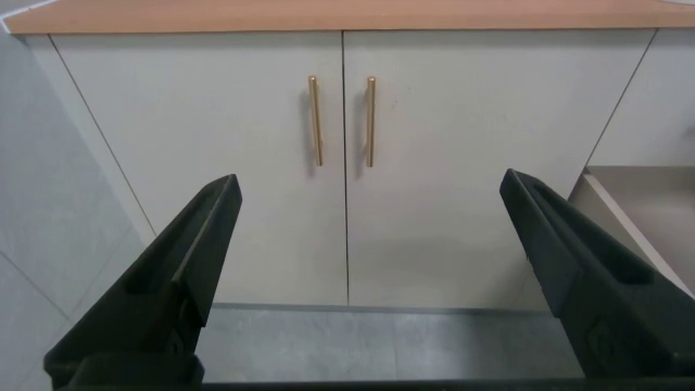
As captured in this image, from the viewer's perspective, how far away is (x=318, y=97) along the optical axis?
51.1 centimetres

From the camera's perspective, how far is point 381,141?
559mm

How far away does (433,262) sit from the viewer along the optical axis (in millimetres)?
752

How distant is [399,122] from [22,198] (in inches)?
21.56

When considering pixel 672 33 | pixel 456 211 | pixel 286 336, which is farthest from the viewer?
pixel 286 336

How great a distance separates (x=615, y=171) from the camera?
1.900ft

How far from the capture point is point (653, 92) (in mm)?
487

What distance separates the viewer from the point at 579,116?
0.514 m

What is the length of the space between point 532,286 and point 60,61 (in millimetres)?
970

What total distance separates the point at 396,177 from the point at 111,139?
0.480 metres

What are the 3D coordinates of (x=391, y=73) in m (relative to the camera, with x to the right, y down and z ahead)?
(0.066, -0.175, 0.482)

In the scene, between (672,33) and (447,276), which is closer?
(672,33)

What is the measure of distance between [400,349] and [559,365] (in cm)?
39.3

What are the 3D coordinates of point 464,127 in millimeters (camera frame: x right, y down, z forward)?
(185, -111, 535)

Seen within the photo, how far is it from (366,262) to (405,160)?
274mm

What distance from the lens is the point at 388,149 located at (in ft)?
1.862

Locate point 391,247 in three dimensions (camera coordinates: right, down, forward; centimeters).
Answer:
(9.9, 9.7, 72.4)

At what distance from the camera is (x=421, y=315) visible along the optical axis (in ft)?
3.134

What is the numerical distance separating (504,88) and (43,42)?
0.644 m

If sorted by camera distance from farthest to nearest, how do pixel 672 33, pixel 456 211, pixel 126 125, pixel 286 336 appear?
1. pixel 286 336
2. pixel 456 211
3. pixel 126 125
4. pixel 672 33

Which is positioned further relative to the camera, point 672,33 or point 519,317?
point 519,317

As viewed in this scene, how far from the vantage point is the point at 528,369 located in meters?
0.849

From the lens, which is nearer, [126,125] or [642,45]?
[642,45]
